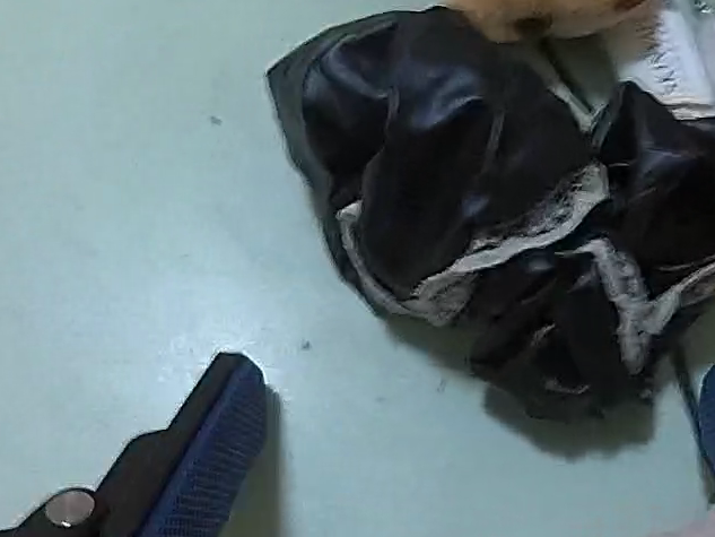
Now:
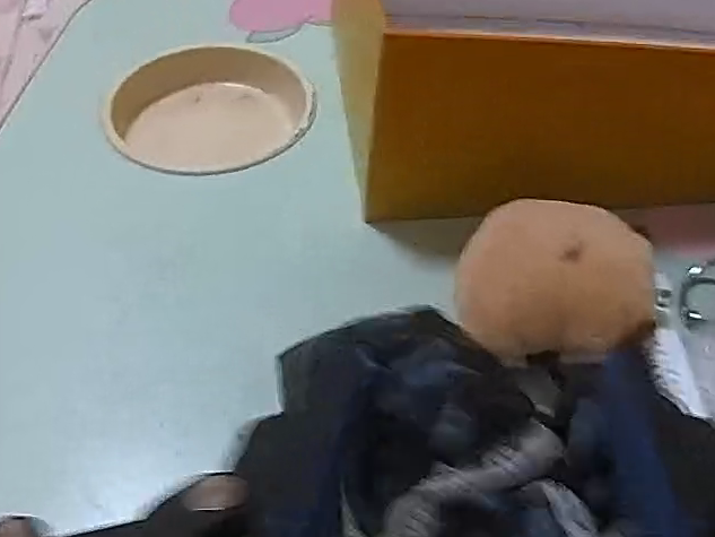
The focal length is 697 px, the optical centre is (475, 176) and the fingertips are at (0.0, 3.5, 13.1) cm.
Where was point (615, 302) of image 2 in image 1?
out of view
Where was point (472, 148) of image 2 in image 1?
out of view
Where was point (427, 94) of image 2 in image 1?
out of view
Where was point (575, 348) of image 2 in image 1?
[567, 15]
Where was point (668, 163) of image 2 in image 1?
out of view
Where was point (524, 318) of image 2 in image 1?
out of view
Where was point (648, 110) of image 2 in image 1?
out of view
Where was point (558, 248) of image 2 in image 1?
out of view
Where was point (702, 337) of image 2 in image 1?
[710, 20]
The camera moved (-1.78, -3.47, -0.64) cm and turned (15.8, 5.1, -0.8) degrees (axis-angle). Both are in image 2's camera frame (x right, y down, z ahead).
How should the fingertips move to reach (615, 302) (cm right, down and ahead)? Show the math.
Match in image 1: out of view, so can't triangulate
Depth by eye ≈ 16.4 cm
Right of the camera = (x - centre x) × depth / focal length = (615 - 475) × 16.4 / 697 = 3.3 cm
Down from the camera = (y - centre y) × depth / focal length = (302 - 176) × 16.4 / 697 = 3.0 cm
Offset = (right, down, depth) - fingertips = (3.3, 3.0, 16.4) - (0.0, 3.5, 13.1) = (3.3, -0.5, 3.3) cm
If I closed now, would that point be between the fingertips? no
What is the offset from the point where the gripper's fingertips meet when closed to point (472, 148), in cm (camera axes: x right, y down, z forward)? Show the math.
Match in image 1: out of view, so can't triangulate
Depth by eye ≈ 20.5 cm
Right of the camera = (x - centre x) × depth / focal length = (472 - 475) × 20.5 / 697 = -0.1 cm
Down from the camera = (y - centre y) × depth / focal length = (148 - 176) × 20.5 / 697 = -0.8 cm
Offset = (right, down, depth) - fingertips = (-0.1, -0.8, 20.5) - (0.0, 3.5, 13.1) = (-0.1, -4.3, 7.4) cm
If I closed now, would that point be between the fingertips? no
